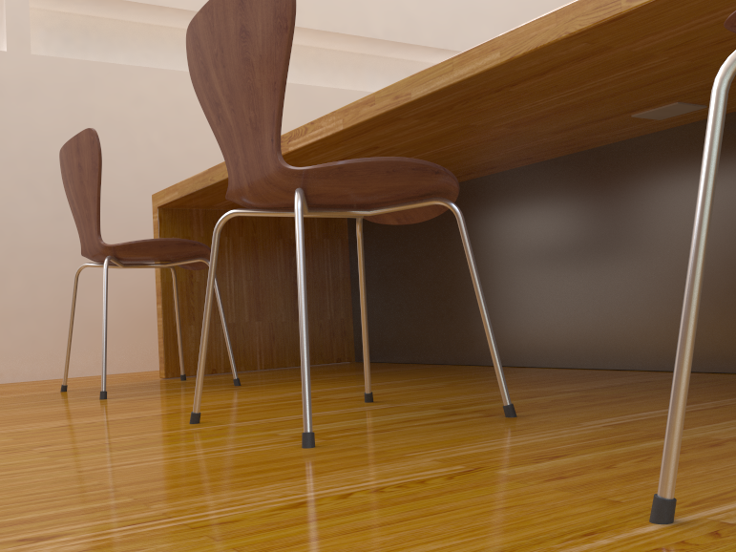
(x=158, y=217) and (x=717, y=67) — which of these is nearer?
(x=717, y=67)

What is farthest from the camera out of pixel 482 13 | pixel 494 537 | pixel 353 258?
pixel 482 13

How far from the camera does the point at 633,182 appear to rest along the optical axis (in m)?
2.04

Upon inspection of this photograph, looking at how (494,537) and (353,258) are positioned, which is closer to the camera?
(494,537)

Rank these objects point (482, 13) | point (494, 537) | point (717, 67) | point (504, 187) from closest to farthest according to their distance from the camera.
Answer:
point (494, 537) < point (717, 67) < point (504, 187) < point (482, 13)

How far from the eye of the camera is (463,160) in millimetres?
2218

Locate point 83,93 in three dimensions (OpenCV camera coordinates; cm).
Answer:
(-109, -70, 322)

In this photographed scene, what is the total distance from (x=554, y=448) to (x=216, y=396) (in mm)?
1124

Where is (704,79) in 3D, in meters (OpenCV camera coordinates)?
(0.60, -0.35, 1.53)

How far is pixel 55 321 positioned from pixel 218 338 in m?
0.71

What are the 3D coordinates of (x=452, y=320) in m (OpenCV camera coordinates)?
(0.26, 0.14, 2.63)

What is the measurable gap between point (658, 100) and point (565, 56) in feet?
1.39

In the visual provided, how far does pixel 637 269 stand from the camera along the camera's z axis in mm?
2037

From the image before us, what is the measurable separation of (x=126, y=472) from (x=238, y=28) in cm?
67

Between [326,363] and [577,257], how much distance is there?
45.6 inches

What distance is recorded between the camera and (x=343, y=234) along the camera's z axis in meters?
3.13

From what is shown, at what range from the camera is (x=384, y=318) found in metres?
2.95

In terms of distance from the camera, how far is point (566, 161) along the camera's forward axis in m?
2.22

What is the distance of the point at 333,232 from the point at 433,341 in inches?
25.0

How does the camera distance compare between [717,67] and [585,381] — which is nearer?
[717,67]

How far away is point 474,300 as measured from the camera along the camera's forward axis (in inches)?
100

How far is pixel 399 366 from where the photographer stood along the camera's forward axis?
2.73 metres

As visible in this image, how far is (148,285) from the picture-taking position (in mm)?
3310
